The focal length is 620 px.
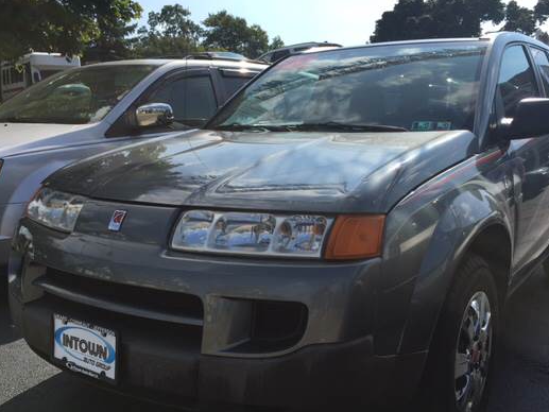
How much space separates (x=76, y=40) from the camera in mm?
13272

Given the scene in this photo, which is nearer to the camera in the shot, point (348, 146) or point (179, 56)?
point (348, 146)

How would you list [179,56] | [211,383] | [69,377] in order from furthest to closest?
[179,56] → [69,377] → [211,383]

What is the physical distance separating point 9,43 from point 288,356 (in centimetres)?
1200

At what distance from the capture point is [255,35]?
6923 centimetres

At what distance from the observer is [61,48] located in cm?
1335

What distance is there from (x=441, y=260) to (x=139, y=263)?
1.00 m

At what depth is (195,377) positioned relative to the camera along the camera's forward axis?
6.19 feet

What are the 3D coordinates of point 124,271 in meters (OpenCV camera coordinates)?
(-0.49, 0.22, 2.04)

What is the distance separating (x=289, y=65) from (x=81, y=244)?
2.06 metres

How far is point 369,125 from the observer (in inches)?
112

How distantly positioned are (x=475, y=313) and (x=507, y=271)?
414mm

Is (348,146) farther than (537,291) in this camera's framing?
No

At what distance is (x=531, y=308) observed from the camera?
4.10 meters

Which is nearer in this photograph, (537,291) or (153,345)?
(153,345)

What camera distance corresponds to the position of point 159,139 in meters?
3.07

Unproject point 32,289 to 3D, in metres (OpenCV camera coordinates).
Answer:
(-0.94, 0.32, 2.40)

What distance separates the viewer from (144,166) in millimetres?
2481

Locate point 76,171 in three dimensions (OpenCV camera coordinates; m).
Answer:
(-0.83, -0.14, 2.60)

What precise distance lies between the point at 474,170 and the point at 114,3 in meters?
11.3

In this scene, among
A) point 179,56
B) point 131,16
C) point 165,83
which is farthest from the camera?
point 131,16

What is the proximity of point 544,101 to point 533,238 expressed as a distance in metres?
0.78

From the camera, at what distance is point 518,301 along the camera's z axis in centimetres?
425
